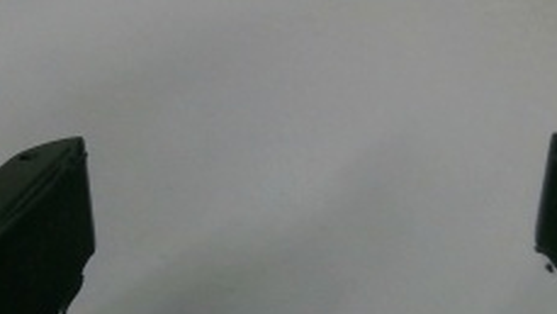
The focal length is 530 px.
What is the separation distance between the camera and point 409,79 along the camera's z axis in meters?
0.17

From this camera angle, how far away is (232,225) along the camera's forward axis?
0.14 m

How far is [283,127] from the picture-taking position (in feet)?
0.53

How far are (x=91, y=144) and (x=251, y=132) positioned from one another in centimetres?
4.7

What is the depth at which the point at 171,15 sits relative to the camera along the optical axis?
0.18 meters

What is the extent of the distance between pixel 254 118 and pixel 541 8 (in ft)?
0.40

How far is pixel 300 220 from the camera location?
0.15 meters

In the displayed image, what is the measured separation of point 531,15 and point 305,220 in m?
0.12

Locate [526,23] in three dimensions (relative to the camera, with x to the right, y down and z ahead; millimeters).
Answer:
(91, -49, 194)

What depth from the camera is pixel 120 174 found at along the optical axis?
0.15 meters

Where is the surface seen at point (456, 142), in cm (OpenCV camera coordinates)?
(5.4, -0.5, 16.4)

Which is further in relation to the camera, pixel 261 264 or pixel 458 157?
pixel 458 157

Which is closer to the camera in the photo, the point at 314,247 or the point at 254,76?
the point at 314,247

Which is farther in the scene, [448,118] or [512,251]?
[448,118]

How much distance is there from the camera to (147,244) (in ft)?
0.45

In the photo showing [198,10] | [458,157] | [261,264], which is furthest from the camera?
[198,10]

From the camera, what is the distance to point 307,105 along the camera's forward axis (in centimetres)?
16.6

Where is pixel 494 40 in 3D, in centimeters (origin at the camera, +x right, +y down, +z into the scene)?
(7.7, -4.2, 18.8)

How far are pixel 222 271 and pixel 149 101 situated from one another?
59 millimetres

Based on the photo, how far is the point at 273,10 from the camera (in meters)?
0.19

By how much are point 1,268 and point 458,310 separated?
10.9 centimetres

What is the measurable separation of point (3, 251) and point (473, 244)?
11.9 cm

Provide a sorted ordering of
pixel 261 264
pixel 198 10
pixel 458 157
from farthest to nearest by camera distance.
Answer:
1. pixel 198 10
2. pixel 458 157
3. pixel 261 264
